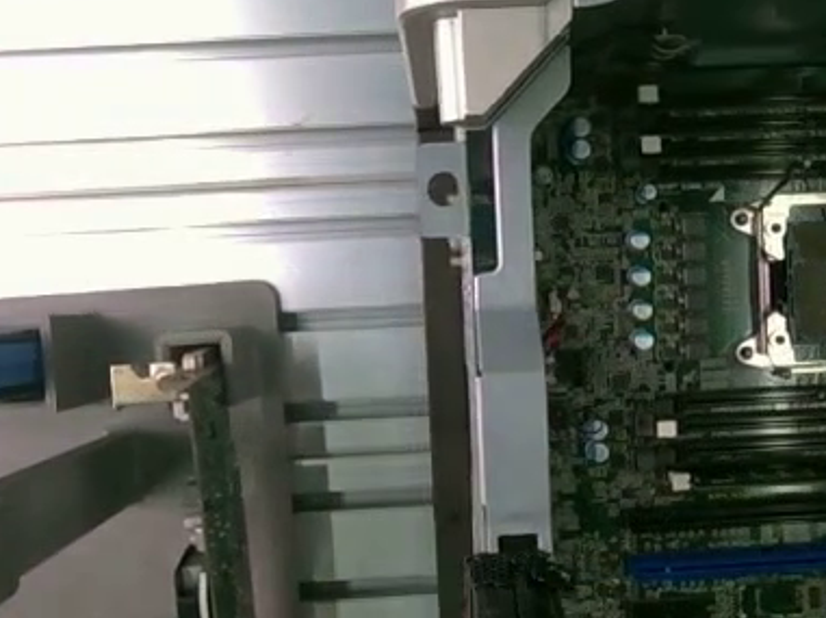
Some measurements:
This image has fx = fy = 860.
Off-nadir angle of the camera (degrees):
4 deg
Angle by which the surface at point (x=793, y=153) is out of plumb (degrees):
87 deg
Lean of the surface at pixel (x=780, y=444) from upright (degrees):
87 deg
